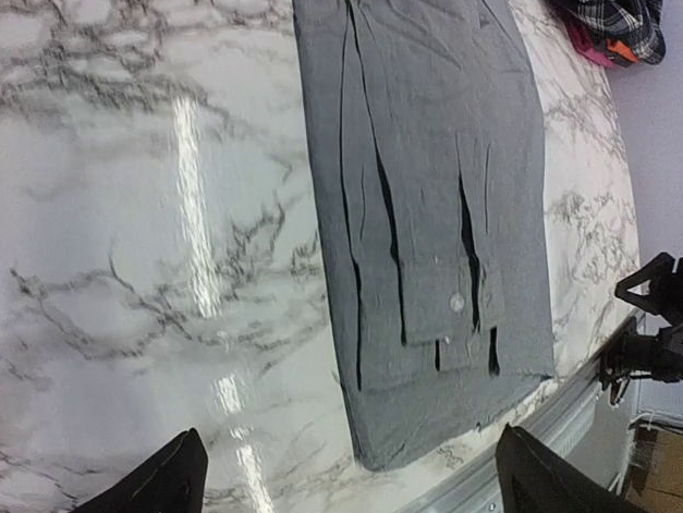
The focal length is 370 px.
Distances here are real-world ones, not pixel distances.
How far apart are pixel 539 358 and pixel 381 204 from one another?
0.777 ft

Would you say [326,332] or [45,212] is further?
[326,332]

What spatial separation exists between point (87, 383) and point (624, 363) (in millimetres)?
675

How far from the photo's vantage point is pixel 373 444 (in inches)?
8.63

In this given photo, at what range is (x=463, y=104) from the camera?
0.894 feet

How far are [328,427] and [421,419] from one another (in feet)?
0.234

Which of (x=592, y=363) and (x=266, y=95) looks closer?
(x=266, y=95)

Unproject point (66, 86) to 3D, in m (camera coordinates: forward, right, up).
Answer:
(0.138, -0.140, 0.087)

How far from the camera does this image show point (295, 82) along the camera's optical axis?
20.5cm

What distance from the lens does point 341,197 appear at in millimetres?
212

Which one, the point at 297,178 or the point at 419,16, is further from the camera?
the point at 419,16

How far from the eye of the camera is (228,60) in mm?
184

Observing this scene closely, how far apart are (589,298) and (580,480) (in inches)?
17.66

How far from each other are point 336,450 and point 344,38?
0.273 meters

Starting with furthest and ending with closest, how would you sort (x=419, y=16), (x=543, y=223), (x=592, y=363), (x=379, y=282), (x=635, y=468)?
(x=635, y=468) → (x=592, y=363) → (x=543, y=223) → (x=419, y=16) → (x=379, y=282)

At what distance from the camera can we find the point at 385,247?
0.223 m

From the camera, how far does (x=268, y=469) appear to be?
7.36 inches

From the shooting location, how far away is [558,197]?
36.4 cm

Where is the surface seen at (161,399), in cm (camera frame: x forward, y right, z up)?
(16.1, -9.1, -7.1)

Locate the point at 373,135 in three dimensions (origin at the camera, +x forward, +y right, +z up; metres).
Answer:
(0.220, 0.019, 0.075)

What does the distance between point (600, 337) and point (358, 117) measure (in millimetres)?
468

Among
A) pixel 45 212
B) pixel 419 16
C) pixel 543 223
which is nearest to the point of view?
pixel 45 212

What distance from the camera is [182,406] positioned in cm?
16.6
